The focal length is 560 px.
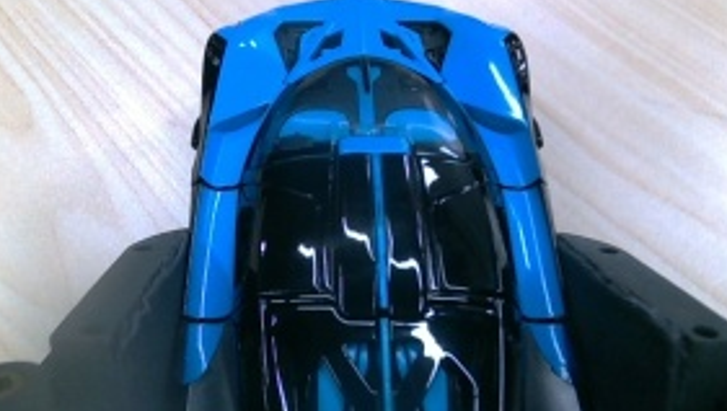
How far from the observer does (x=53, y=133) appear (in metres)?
0.147

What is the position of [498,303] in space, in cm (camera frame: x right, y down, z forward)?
(1.8, 1.4, 7.8)

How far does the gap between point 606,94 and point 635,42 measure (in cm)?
2.4

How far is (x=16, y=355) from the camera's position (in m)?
0.119

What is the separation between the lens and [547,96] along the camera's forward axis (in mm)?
167

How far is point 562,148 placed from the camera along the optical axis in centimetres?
15.9

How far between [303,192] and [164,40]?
4.34 inches

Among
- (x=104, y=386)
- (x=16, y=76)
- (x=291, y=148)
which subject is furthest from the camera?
(x=16, y=76)

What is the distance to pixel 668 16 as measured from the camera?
0.186m

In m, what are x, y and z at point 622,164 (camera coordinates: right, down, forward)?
(0.069, -0.011, 0.158)

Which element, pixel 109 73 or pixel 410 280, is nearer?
pixel 410 280

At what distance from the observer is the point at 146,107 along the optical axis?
0.153 metres

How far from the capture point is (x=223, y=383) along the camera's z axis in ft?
0.242

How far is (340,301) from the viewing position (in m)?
0.074

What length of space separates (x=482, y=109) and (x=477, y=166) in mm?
11

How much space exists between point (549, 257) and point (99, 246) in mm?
104

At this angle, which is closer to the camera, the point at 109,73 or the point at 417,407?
the point at 417,407

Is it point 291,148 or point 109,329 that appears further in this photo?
point 291,148

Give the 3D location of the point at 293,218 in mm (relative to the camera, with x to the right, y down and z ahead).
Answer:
(-10, 2, 79)

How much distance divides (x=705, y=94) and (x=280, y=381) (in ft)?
0.518

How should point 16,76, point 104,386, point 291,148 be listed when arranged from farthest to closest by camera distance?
point 16,76
point 291,148
point 104,386

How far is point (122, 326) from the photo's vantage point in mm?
64

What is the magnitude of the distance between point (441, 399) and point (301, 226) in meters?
0.030
